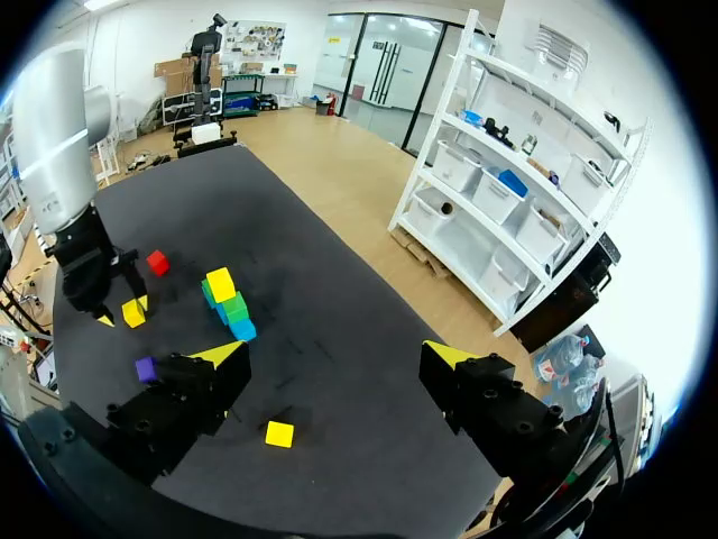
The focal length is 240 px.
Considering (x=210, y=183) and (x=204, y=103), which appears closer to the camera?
(x=210, y=183)

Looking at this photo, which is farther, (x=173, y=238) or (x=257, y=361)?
(x=173, y=238)

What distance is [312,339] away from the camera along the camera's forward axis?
1.126 ft

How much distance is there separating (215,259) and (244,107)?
349.8 cm

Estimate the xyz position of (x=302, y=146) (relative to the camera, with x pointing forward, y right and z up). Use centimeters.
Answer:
(239.2, -46.3, 128.2)

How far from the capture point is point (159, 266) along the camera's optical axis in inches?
13.00

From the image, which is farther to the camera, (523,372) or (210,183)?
(523,372)

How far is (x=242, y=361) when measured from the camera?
3.87 inches

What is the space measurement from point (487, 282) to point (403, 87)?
282.5cm

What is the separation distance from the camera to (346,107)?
3323 mm

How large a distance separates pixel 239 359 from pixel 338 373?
252 millimetres

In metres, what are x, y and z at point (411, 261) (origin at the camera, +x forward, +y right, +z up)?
(1.547, 0.448, 0.005)

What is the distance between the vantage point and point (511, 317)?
1198 mm

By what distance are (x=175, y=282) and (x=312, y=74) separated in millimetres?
4300

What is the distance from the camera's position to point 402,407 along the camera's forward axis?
0.966 feet

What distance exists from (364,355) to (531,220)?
1184 millimetres

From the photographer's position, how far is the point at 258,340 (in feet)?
1.052

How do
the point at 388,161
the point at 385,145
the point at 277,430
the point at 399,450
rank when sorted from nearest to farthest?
the point at 277,430 < the point at 399,450 < the point at 388,161 < the point at 385,145

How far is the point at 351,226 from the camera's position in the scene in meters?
1.655

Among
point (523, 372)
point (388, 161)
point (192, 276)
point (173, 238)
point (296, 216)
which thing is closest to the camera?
point (192, 276)

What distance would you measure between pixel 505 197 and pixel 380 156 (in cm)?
191.8

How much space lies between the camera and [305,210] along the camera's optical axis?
0.544 m

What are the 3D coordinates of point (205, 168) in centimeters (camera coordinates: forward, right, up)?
(58.3, -41.2, 27.7)
